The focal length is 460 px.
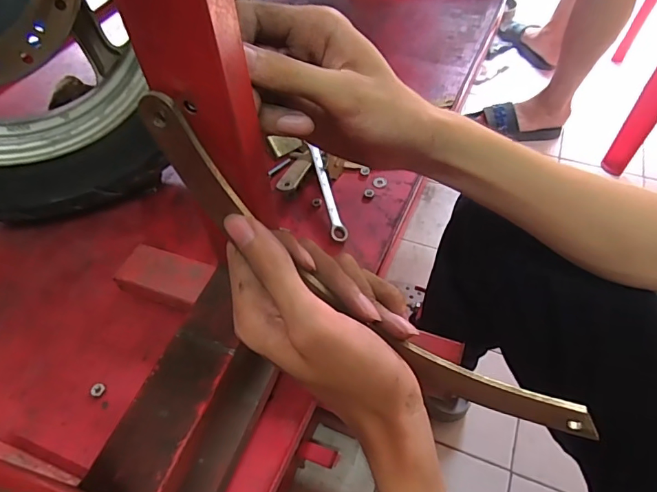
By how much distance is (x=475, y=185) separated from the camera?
11.76 inches

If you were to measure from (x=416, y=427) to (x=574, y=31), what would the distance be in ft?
3.66

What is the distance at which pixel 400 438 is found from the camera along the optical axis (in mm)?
201

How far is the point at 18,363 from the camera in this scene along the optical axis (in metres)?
0.38

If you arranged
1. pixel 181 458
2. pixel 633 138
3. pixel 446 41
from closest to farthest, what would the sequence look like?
1. pixel 181 458
2. pixel 446 41
3. pixel 633 138

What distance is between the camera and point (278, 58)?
0.21 meters

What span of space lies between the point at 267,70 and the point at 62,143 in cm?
29.9

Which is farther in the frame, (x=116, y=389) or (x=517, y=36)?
(x=517, y=36)

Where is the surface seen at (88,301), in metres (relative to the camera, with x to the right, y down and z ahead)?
(-0.217, 0.050, 0.412)

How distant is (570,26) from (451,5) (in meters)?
0.45

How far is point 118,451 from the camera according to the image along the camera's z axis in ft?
0.74

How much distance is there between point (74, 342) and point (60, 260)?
3.98 inches

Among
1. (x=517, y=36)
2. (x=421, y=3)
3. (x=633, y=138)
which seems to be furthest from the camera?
(x=517, y=36)

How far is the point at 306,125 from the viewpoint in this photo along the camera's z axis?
229 millimetres

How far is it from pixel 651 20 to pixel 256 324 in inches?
64.33

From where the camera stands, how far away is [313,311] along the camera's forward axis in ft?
0.63

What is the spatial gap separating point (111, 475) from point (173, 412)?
1.49 inches

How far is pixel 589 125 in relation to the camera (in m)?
1.71

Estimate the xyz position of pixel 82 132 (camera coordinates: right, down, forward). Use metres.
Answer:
(-0.225, -0.104, 0.418)

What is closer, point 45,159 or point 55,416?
point 55,416

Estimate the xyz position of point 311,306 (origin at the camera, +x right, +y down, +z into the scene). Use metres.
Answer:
(-0.007, 0.025, 0.192)

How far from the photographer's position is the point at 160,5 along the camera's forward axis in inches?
6.27

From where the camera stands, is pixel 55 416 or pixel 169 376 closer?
pixel 169 376
